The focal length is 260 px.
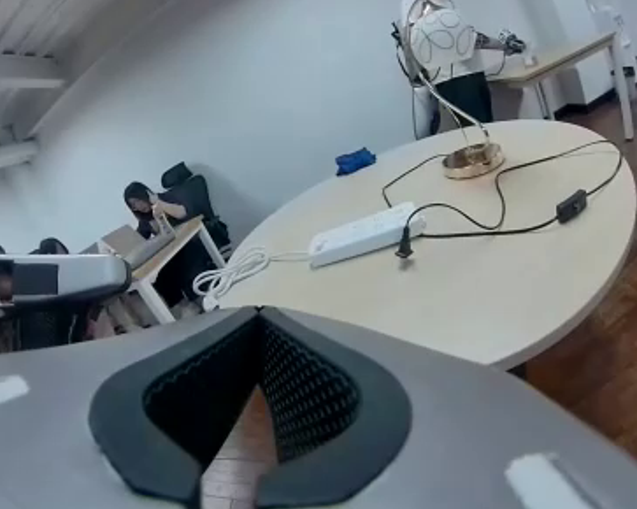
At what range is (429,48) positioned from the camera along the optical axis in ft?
1.186

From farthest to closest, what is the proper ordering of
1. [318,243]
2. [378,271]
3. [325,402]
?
[318,243] > [378,271] > [325,402]

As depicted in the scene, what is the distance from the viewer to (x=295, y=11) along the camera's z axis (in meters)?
1.298

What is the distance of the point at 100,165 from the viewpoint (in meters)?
1.782

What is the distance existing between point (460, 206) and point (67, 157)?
9.987 feet

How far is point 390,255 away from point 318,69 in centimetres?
163.0

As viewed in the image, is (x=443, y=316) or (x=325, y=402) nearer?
(x=325, y=402)

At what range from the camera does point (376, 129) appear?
169.1cm

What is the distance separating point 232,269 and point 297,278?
0.645 feet

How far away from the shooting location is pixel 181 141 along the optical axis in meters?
1.711

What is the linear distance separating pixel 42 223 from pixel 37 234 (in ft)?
0.757

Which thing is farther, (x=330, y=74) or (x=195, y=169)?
(x=195, y=169)

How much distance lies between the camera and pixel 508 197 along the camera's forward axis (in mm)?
400

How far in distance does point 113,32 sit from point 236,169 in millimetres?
1609

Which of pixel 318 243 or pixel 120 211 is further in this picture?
pixel 120 211

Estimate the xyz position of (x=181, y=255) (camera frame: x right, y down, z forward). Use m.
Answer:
(-0.827, 0.034, 1.497)

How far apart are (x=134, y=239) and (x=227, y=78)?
1279 millimetres

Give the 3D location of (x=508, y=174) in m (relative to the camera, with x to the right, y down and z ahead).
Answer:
(0.366, -0.130, 0.452)

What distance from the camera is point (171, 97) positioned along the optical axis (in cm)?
154.4

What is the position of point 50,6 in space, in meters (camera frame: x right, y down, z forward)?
(-1.822, -1.619, 0.691)

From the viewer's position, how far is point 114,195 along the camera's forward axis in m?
1.914

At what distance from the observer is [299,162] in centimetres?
180.1

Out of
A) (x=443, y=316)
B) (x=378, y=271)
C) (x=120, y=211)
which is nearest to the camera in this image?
(x=443, y=316)
